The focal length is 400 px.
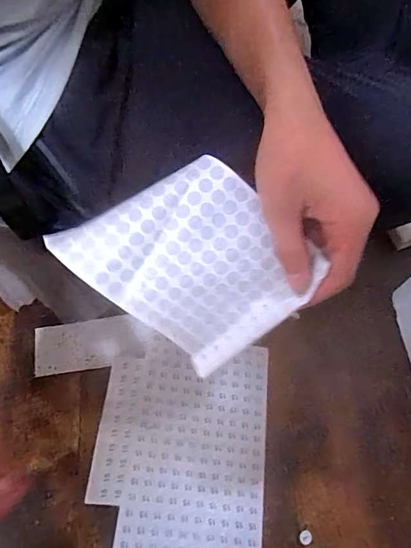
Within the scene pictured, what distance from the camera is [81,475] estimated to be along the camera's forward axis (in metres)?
0.36

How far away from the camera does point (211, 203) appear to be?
10.98 inches

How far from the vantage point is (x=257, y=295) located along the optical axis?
293 mm

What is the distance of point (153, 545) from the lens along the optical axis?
34.4 cm

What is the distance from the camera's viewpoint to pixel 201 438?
379mm

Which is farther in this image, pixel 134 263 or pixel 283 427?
pixel 283 427

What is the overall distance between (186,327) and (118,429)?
13.9 centimetres

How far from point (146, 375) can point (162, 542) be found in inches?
5.42

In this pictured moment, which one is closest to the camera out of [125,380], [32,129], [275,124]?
[275,124]

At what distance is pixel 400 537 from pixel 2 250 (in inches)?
18.78

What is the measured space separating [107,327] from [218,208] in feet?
0.64

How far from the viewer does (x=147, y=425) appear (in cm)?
37.7

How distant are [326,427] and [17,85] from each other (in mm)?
419

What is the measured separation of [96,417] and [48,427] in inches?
1.74

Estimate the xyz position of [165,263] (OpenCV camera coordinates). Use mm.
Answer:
(-28, -8, 283)

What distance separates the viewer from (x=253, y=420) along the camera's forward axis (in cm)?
39.0

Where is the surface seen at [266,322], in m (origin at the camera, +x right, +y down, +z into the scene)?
(0.043, 0.034, 0.283)

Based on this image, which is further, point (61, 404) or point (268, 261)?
point (61, 404)

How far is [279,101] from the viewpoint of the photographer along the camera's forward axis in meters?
0.26

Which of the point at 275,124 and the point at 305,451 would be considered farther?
the point at 305,451

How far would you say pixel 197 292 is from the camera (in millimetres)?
289

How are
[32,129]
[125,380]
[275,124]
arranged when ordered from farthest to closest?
1. [125,380]
2. [32,129]
3. [275,124]

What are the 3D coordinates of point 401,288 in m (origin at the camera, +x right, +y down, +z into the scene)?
(0.206, 0.015, 0.423)
